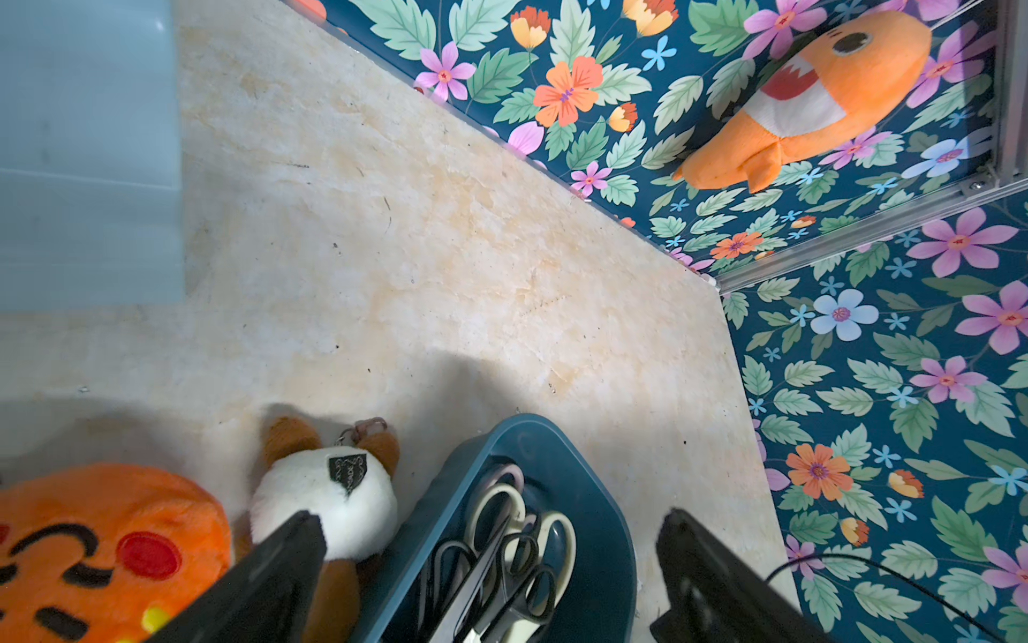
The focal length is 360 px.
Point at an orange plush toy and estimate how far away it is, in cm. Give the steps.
Location: (854, 72)
Endpoints: (777, 71), (835, 146)
Size in the image = sqrt((835 - 777)^2 + (146 - 71)^2) = 95 px
Real size: about 9.1 cm
Distance from the camera = focal length * real size / size in the image = 360 * 9.1 / 95 = 34.5 cm
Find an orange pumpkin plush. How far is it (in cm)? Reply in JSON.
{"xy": [115, 539], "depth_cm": 12.1}
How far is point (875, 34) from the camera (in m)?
0.31
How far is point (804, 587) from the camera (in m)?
0.63
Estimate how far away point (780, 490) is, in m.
0.68
